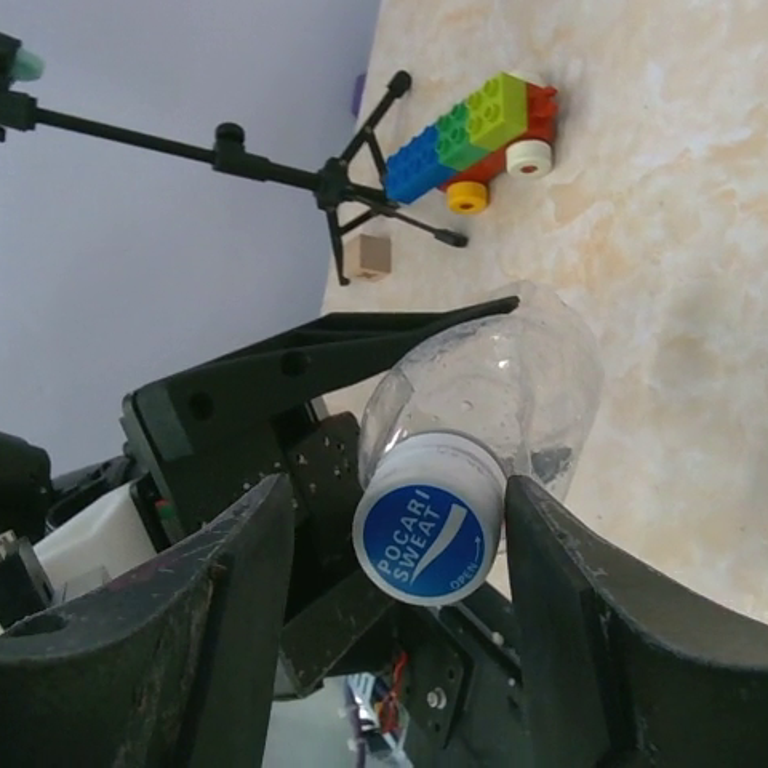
Any idea how wide the cap is?
[a] 4.9 centimeters [b] 1.6 centimeters [c] 2.8 centimeters
[c]
